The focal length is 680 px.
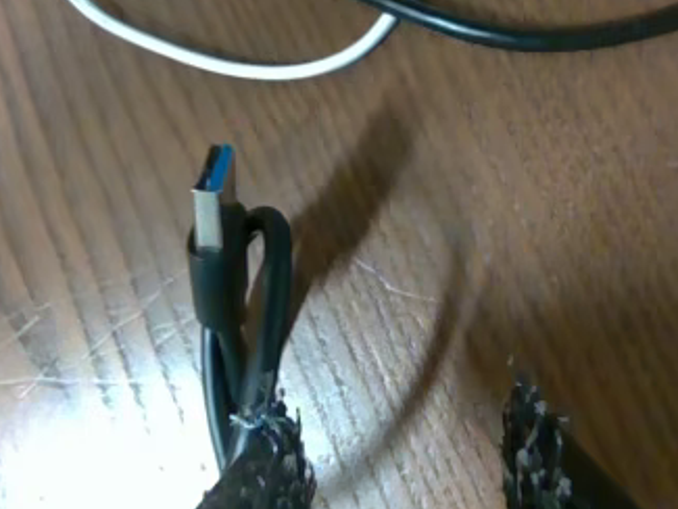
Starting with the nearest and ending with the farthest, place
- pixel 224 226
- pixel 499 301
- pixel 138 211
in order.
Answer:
pixel 224 226 → pixel 499 301 → pixel 138 211

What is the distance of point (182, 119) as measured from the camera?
150 mm

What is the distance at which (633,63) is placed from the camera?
4.99 inches

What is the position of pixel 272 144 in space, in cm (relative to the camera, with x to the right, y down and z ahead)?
(-1.4, -2.3, 14.5)

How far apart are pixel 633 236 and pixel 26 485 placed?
140 mm

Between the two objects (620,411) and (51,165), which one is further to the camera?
(51,165)

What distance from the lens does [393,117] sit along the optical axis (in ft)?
0.45

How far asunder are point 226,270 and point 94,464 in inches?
2.67

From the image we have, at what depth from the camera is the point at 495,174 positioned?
0.436ft

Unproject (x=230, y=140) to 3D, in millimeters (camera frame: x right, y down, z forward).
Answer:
(-23, -25, 147)

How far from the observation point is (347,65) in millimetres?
141

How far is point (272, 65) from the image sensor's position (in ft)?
0.48

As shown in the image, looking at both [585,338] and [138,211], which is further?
[138,211]

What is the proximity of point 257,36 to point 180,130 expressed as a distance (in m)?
0.03

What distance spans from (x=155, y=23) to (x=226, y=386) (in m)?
0.08

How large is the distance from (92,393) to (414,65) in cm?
9.9

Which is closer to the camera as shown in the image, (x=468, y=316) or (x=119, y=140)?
(x=468, y=316)

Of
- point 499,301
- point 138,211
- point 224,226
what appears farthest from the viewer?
point 138,211

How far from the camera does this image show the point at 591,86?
0.13 m

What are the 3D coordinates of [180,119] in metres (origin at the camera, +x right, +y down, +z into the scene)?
(-0.035, -0.030, 0.150)

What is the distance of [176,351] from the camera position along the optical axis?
149mm

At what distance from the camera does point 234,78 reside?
14.8 centimetres

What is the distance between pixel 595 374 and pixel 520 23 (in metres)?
0.07
